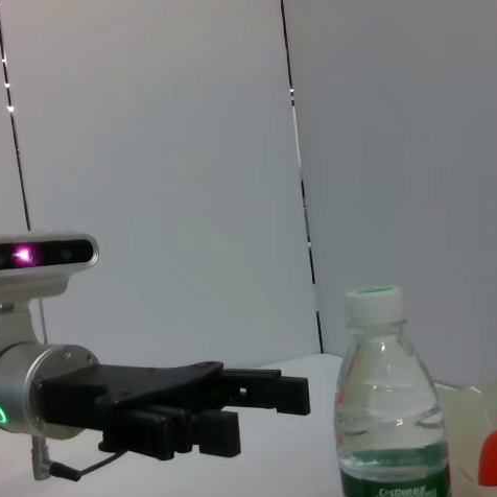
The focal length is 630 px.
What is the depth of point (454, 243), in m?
0.72
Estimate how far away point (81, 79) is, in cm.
84.2
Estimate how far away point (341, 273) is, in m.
0.93
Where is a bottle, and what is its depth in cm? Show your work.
Pixel: (388, 418)
Opposite edges: (335, 400), (435, 391)
Size in the image = sqrt((435 - 335)^2 + (400 - 391)^2) = 100 px
Real size ≈ 5.5 cm
Distance = focal length * real size / size in the image = 630 * 5.5 / 100 = 34.6 cm
